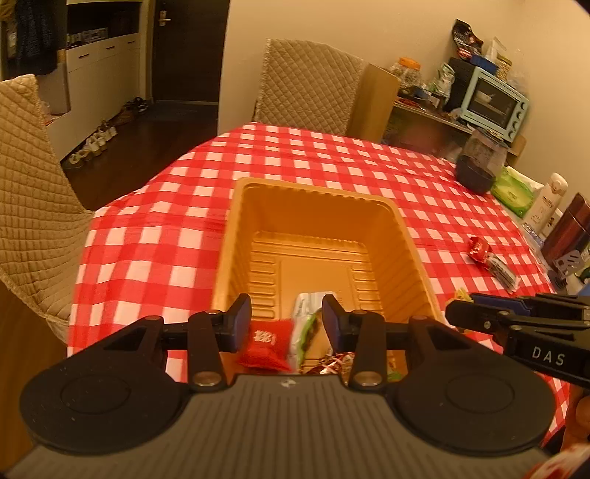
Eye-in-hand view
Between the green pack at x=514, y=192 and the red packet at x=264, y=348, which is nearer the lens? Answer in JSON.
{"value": "red packet"}

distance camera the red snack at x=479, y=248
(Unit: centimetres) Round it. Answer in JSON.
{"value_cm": 39}

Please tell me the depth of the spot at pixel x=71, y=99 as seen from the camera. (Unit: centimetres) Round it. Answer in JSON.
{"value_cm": 138}

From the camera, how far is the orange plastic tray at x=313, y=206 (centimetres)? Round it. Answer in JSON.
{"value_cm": 35}

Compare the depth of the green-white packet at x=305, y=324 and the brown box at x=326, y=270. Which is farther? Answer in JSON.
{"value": "brown box"}

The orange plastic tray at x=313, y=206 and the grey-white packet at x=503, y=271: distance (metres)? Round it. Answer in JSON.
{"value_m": 0.36}

